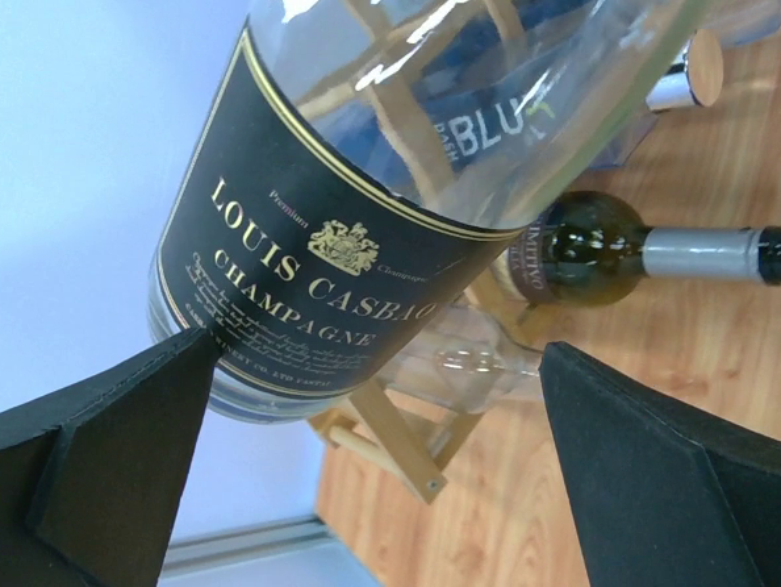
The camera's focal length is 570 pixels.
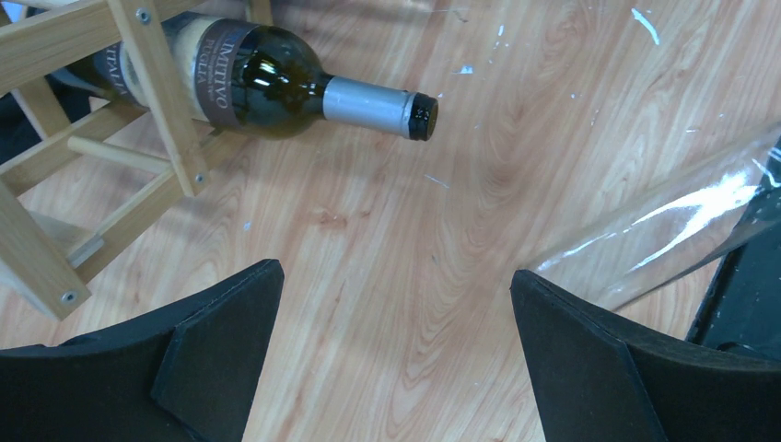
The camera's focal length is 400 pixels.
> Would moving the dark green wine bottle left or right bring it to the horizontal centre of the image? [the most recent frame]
right
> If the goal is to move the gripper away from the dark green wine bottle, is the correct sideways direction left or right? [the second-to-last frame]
left
